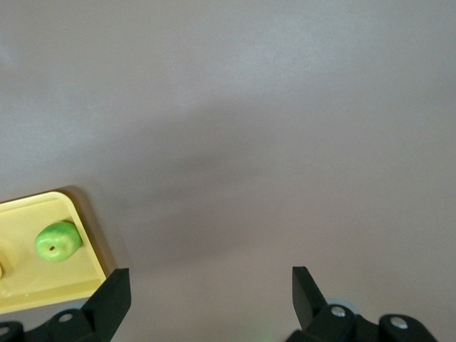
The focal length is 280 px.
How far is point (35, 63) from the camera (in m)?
0.521
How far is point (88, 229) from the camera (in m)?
0.627
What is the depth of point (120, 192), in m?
0.596
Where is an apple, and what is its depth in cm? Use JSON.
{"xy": [58, 240], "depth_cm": 55.8}
